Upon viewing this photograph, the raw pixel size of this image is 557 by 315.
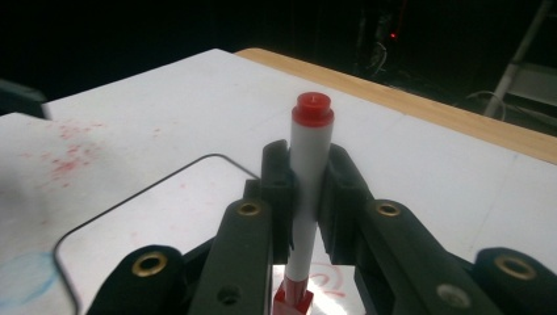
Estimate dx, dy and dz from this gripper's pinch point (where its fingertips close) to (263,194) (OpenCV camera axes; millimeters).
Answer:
(-13, 4, -36)

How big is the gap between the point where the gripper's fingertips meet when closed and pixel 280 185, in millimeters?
36

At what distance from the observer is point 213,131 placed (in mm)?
337

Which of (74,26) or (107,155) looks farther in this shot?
(74,26)

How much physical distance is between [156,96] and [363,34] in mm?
1461

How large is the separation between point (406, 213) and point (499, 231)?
0.207m

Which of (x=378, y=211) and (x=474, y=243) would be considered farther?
(x=474, y=243)

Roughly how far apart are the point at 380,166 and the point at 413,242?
0.234 meters

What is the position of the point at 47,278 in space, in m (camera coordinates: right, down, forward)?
(-0.161, 0.085, 0.198)

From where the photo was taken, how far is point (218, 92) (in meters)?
0.417

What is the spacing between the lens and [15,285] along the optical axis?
195 mm

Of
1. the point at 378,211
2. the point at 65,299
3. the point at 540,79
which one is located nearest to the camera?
the point at 378,211

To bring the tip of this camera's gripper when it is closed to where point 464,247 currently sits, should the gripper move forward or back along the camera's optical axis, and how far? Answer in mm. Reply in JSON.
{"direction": "forward", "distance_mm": 95}

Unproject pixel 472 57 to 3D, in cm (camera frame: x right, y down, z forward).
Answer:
(94.3, -48.7, 137.5)

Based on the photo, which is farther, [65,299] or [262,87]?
[262,87]

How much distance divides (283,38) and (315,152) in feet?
4.631

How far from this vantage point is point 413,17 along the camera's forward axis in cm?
156.6

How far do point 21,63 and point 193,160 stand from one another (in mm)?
803

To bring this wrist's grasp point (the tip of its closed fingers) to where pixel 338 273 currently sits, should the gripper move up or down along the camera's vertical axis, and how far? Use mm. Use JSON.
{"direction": "down", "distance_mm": 72}

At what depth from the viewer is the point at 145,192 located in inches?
10.10

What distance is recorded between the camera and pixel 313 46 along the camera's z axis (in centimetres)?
142.3

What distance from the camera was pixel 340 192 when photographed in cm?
7.5

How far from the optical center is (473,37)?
1.340m

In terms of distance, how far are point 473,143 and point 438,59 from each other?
57.88 inches

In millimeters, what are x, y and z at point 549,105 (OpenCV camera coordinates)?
(1152, -219, 1204)

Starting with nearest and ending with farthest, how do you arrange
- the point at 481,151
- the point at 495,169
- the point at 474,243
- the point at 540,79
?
the point at 474,243 → the point at 495,169 → the point at 481,151 → the point at 540,79

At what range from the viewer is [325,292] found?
0.181 m
